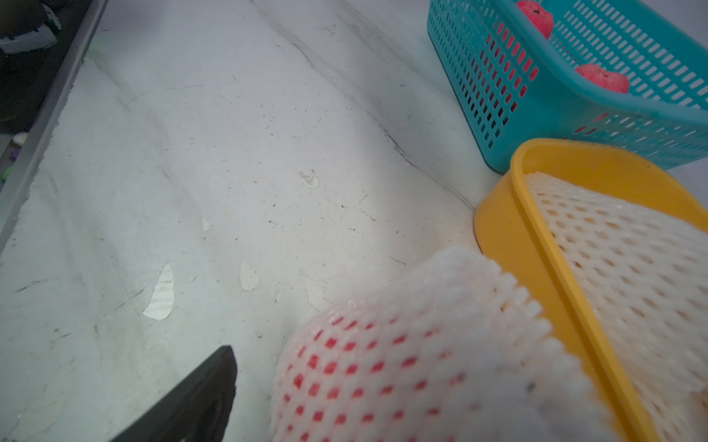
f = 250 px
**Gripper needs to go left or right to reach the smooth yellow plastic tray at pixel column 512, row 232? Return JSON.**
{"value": "right"}

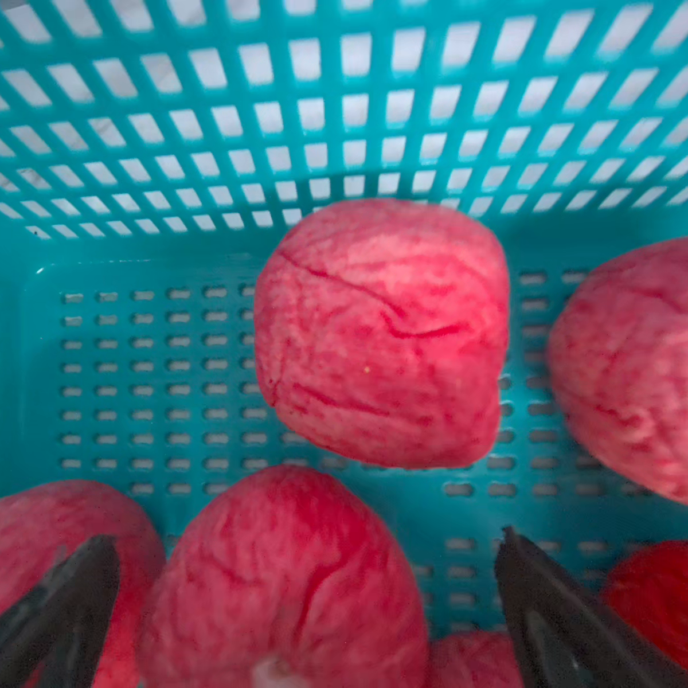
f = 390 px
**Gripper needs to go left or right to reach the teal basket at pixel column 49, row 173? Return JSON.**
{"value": "left"}

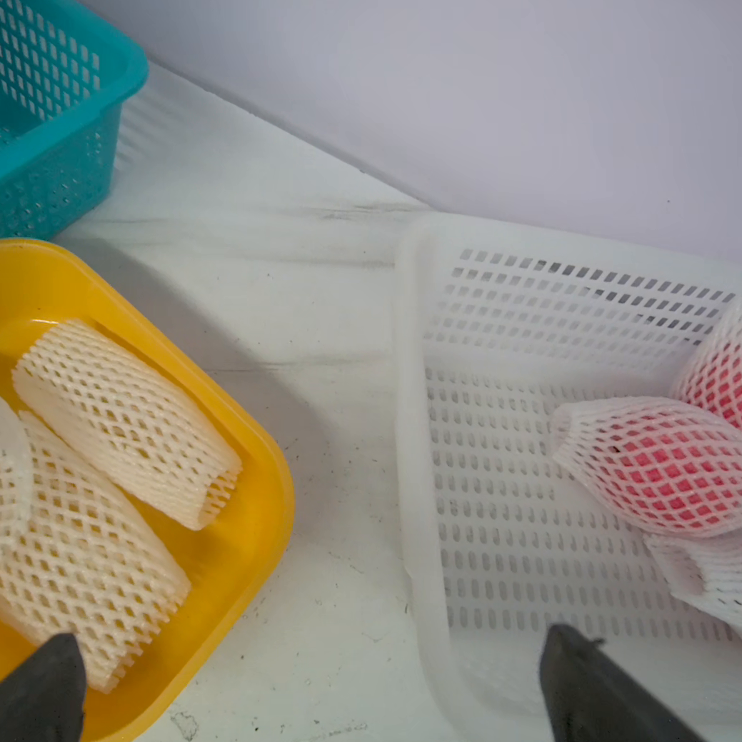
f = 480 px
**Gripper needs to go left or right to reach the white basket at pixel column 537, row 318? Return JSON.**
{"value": "right"}

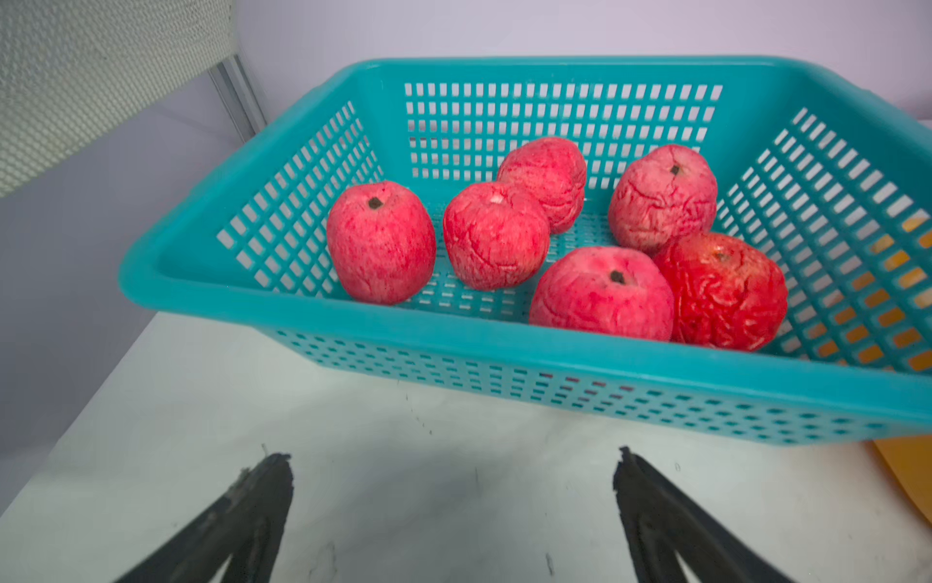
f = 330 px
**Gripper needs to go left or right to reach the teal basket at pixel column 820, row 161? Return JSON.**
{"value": "right"}

